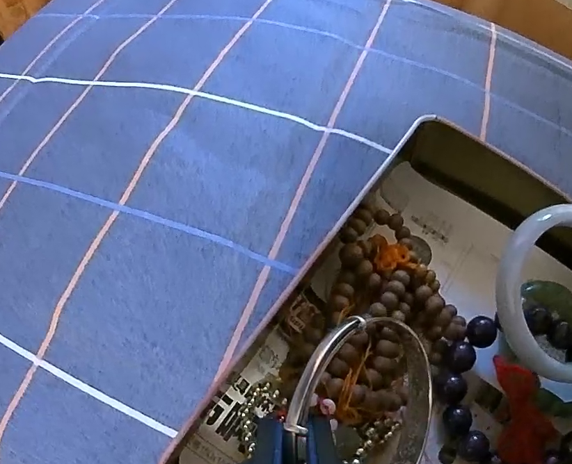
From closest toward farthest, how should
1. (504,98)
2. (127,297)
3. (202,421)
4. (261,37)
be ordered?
(202,421), (127,297), (504,98), (261,37)

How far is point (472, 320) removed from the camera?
17.1 centimetres

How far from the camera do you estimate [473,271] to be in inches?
7.94

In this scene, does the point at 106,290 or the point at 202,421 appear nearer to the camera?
the point at 202,421

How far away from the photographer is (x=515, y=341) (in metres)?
0.142

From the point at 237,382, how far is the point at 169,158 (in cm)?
13.7

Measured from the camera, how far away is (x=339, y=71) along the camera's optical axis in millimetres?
276

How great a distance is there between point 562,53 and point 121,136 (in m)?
0.678

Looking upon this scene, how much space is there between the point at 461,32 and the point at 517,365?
270mm

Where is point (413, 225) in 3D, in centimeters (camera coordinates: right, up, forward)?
(6.5, 0.5, 21.5)

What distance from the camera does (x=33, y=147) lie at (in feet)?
0.831

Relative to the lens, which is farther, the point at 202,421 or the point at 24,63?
the point at 24,63

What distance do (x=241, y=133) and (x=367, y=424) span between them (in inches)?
6.81

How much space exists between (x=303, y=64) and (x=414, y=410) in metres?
0.228

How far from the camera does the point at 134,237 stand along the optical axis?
0.212m

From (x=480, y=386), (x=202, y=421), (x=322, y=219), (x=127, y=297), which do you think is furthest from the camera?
(x=322, y=219)

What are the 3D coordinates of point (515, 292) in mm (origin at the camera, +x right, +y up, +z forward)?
(88, -20, 146)

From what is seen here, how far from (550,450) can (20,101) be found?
16.01 inches

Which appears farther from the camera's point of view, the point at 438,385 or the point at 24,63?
the point at 24,63

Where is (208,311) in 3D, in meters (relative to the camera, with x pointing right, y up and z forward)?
(-0.036, -0.036, 0.191)

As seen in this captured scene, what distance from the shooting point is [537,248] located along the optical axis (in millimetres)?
202

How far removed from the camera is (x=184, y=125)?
0.826 feet

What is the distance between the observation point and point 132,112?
0.261 metres
